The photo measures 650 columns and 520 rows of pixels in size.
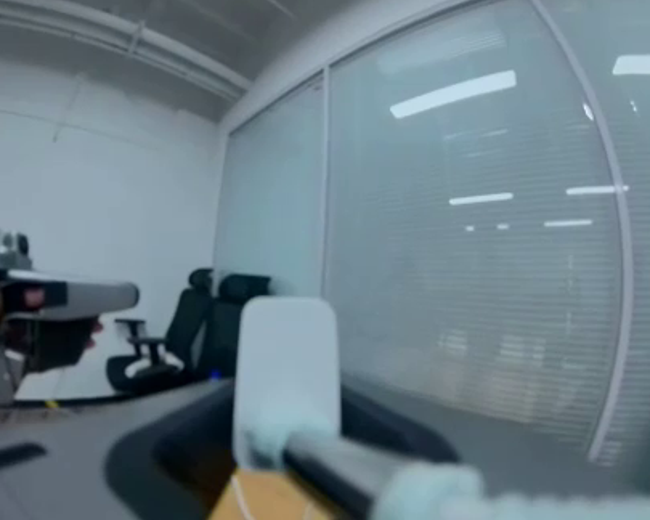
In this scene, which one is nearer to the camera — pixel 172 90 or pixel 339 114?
pixel 339 114

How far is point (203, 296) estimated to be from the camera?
1486mm

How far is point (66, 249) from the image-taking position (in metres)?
1.065

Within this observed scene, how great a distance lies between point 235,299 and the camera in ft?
4.156

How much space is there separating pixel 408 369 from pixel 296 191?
0.977 metres

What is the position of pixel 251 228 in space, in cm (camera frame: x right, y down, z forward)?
(-46.2, -20.1, 146.7)

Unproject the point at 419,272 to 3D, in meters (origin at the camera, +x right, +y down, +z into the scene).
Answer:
(0.327, 0.040, 0.825)

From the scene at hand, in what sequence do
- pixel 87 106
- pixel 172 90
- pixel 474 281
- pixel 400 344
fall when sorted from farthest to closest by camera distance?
pixel 172 90, pixel 87 106, pixel 400 344, pixel 474 281

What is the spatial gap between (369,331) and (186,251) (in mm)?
1564

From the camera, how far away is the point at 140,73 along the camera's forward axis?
1369 mm

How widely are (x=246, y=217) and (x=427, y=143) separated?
1135mm

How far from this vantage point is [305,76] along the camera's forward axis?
1.249 meters

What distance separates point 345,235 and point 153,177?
1.587 meters

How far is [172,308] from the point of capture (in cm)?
164.6

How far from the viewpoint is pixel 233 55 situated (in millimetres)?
1906

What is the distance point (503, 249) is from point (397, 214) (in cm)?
37.7

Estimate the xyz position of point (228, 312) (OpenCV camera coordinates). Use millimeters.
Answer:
(-531, 294, 1252)

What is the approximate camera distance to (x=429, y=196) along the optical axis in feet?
2.703

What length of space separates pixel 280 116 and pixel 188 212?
1051 mm

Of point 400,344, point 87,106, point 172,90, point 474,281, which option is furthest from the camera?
point 172,90

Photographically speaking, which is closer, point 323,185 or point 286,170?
point 323,185

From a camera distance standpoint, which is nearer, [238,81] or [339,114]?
[339,114]

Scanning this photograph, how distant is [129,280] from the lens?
1.399 meters
